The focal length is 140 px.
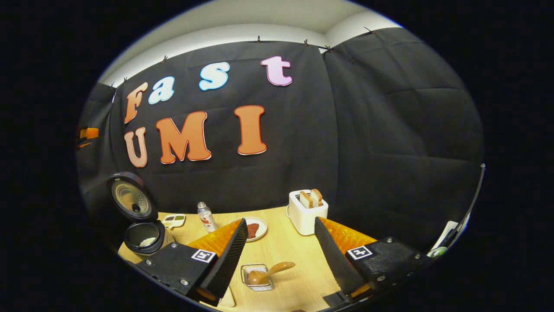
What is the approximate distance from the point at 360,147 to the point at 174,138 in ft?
3.661

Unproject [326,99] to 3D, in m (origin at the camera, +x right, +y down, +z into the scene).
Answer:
(0.323, -0.454, 0.815)

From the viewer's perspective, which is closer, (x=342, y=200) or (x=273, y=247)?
(x=273, y=247)

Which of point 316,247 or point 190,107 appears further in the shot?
point 190,107

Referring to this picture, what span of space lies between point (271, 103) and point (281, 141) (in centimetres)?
26.7

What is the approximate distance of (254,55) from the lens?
66.3cm

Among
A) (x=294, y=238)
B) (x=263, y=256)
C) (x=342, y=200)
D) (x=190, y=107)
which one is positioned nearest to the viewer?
(x=263, y=256)

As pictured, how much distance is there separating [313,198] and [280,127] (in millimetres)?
489

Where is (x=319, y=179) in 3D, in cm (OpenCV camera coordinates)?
(26.9, 16.1, 89.2)

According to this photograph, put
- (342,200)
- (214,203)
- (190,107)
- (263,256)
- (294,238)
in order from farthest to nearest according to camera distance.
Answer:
(342,200)
(214,203)
(190,107)
(294,238)
(263,256)

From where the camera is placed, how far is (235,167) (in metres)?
0.765

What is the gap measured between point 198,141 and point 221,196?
0.401 m

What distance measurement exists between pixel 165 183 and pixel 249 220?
627 mm

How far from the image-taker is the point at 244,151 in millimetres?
763

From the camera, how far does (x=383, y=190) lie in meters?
0.579

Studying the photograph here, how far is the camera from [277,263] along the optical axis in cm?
35.3

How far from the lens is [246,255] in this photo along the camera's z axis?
398 millimetres

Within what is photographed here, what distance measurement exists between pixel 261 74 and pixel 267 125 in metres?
0.380

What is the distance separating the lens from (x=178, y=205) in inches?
27.78

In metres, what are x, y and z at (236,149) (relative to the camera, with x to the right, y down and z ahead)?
(-0.242, -0.059, 0.751)

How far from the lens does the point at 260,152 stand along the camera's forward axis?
78.6 cm

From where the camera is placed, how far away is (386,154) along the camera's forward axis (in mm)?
567
